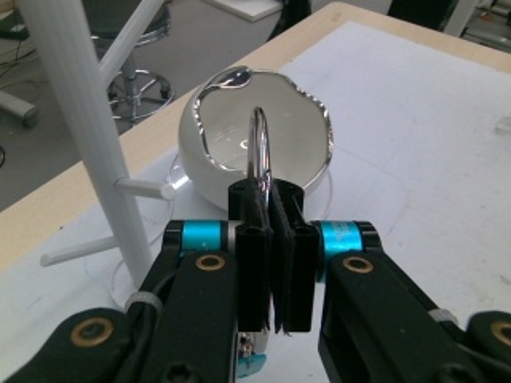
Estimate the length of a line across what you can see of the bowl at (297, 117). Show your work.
Physical size ≈ 13.7 cm
Edge pixels: (179, 148), (328, 117)
Size in the image = √((328 − 179)² + (148 − 117)²) = 152 px
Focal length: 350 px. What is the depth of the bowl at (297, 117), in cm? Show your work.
Depth = focal length × physical size ÷ size in the image = 350 × 13.7 ÷ 152 = 31.5 cm
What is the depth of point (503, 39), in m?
1.886
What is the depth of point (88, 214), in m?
0.337
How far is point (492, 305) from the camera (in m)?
0.289
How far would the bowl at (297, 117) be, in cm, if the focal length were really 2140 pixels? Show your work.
Depth = focal length × physical size ÷ size in the image = 2140 × 13.7 ÷ 152 = 192.9 cm
